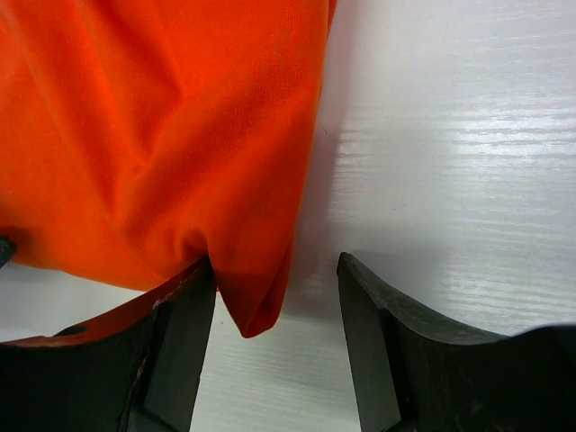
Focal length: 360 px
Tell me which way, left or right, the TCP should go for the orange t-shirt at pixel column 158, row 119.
left
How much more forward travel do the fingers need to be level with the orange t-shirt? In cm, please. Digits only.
3.6
